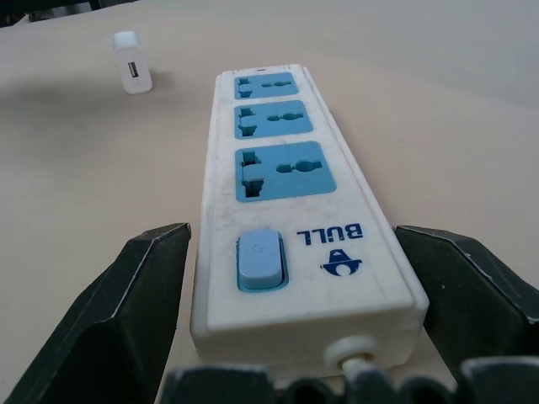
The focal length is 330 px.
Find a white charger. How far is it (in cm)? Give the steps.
Position in the image: (130, 74)
Edges: (124, 32), (139, 93)
Size in the image = √((139 - 124)² + (93 - 32)²) = 63 px
Physical size ≈ 4.5 cm
Distance = focal length × physical size / size in the image = 330 × 4.5 / 63 = 23.6 cm
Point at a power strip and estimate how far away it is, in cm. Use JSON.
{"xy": [286, 210], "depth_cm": 9.6}
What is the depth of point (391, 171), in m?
0.156
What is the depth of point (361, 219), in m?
0.093
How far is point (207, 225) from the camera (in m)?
0.096
